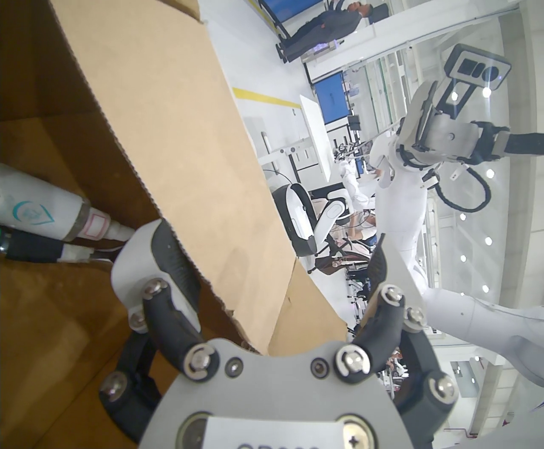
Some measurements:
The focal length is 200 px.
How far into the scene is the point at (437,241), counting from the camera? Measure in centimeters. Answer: 582.0 cm
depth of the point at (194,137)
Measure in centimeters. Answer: 13.0 cm
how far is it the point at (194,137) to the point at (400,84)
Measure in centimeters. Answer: 860.9 cm
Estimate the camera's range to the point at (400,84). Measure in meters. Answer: 6.272 m
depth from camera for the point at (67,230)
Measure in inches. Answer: 5.8 in
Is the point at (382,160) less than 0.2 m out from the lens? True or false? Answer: False
